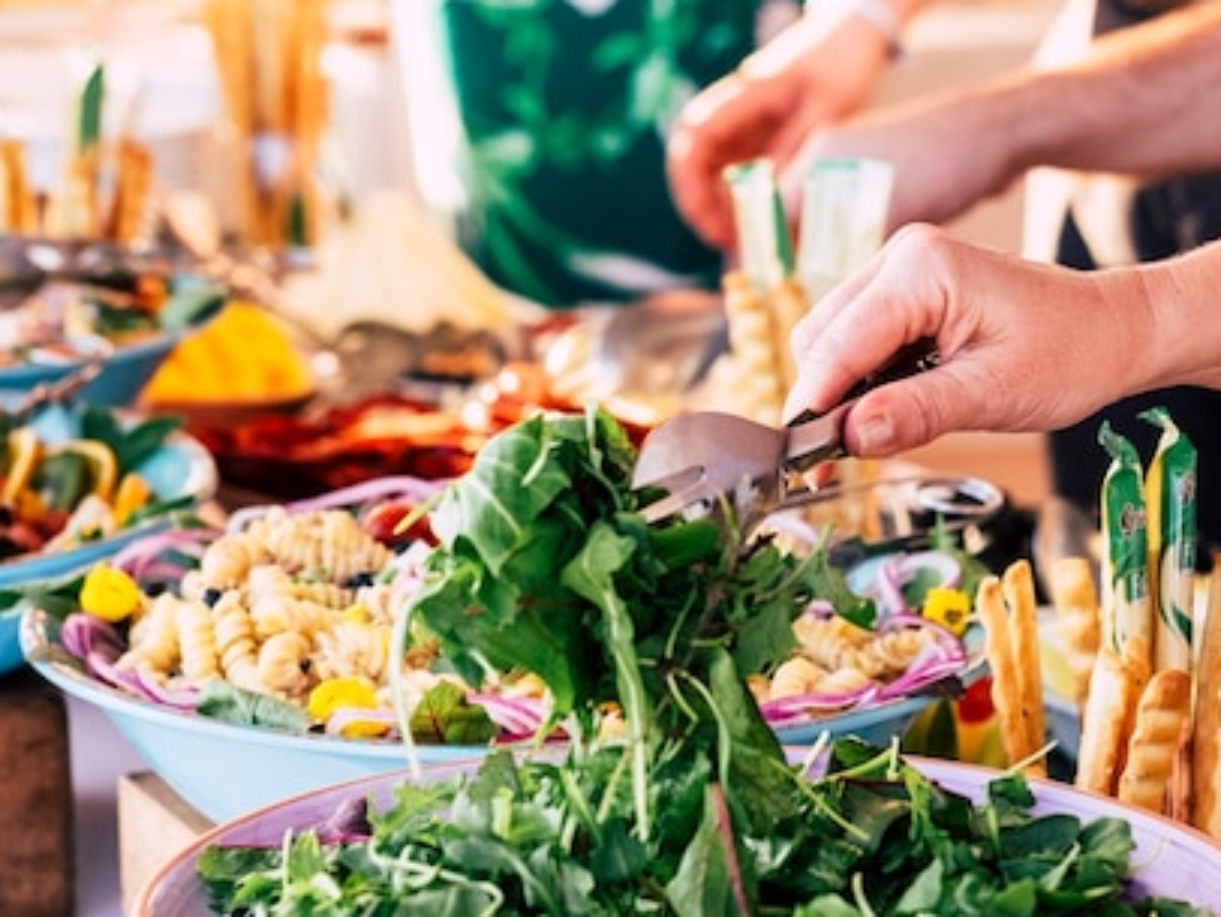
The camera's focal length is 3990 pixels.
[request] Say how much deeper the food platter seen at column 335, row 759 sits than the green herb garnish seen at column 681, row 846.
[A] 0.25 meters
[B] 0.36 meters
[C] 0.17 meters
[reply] C
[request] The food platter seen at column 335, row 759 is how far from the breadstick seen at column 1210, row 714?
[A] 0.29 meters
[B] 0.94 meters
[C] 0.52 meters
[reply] A
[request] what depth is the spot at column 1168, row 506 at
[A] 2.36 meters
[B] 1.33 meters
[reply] B
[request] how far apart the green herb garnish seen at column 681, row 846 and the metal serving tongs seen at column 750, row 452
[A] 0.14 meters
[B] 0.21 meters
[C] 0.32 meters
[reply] A
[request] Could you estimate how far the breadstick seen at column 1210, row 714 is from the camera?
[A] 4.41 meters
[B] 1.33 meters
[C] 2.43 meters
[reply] B
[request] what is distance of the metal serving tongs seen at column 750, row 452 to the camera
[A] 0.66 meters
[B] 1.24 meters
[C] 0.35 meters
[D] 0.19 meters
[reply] B
